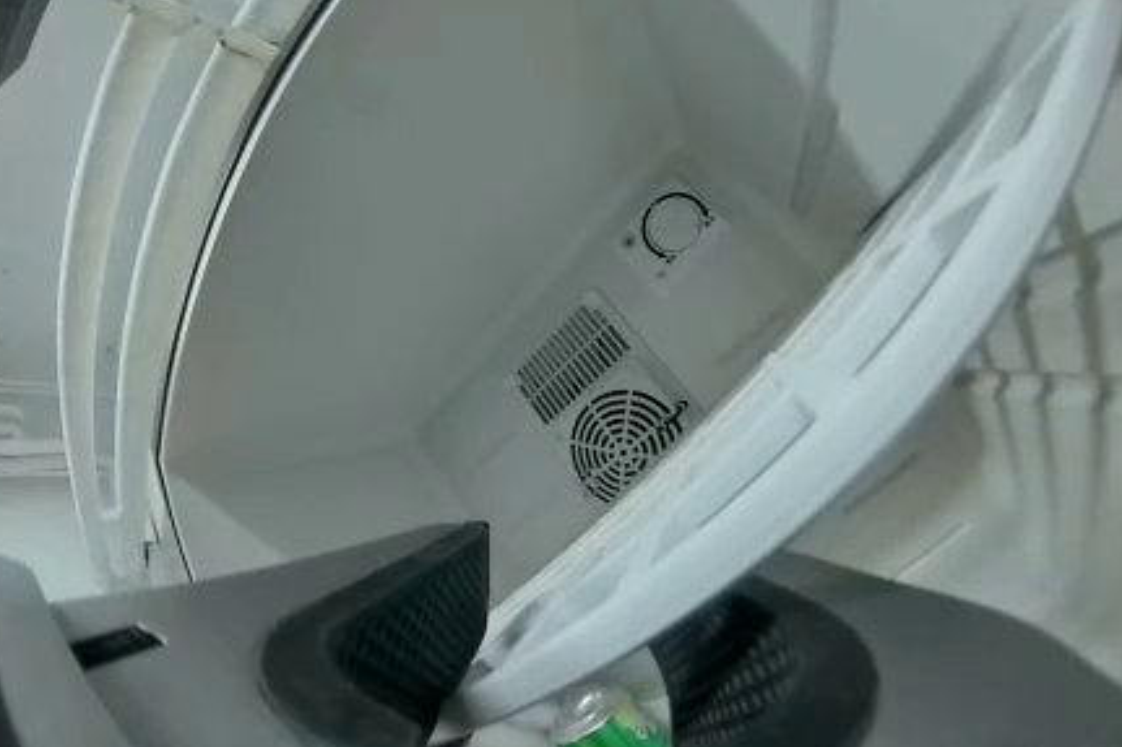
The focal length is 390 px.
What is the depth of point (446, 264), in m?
0.213
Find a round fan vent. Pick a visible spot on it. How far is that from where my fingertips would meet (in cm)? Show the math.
Where the fingertips would meet: at (539, 521), depth ≈ 10.7 cm
Round fan vent: at (620, 430), depth ≈ 25.2 cm
Forward = object depth - fingertip depth = 25.2 - 10.7 = 14.5 cm
Right of the fingertips ≈ 4.4 cm
Down from the fingertips ≈ 0.9 cm
Straight-line distance = √(forward² + right² + down²) = √(14.5² + 4.4² + 0.9²) = 15.2 cm
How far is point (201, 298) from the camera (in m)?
0.132
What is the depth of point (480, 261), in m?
0.229
